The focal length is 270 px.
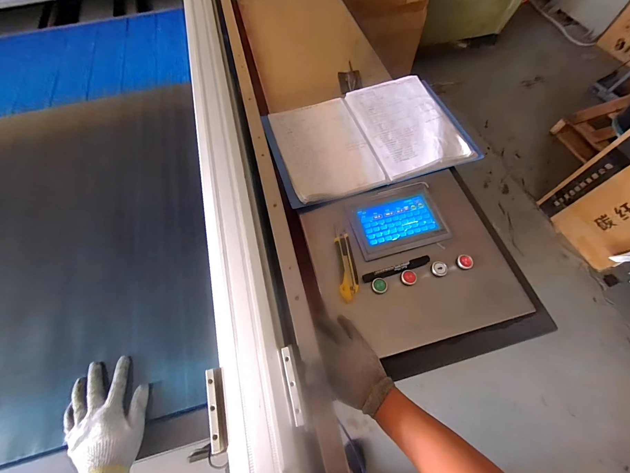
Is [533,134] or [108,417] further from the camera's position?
[533,134]

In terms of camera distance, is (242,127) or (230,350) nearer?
(230,350)

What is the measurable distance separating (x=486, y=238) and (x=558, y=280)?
3.118 ft

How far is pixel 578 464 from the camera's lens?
97.7cm

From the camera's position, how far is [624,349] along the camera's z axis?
3.645 ft

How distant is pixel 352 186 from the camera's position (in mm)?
613

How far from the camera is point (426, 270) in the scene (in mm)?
535

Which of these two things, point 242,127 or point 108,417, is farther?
point 242,127

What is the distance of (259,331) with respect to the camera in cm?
36.7

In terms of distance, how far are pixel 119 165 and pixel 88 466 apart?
60.6 cm

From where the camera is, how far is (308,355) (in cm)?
38.5

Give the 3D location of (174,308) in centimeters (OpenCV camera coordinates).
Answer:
(-27.1, 13.9, 51.7)

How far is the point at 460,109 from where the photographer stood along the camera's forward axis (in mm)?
1868

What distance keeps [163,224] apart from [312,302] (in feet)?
1.23

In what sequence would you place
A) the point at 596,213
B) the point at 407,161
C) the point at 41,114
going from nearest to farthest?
1. the point at 407,161
2. the point at 41,114
3. the point at 596,213

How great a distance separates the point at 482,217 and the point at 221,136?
23.04 inches

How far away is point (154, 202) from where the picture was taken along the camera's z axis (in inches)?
24.10

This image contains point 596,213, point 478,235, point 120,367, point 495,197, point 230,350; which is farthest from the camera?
point 495,197

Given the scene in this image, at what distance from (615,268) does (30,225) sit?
2.01 metres

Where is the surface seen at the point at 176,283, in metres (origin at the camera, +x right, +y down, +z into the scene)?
(-0.276, 0.094, 0.536)

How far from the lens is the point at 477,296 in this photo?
515 millimetres

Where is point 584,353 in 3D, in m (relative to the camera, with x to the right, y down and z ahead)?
(1.097, 0.477, 1.091)

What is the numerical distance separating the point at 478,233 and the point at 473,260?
71 millimetres
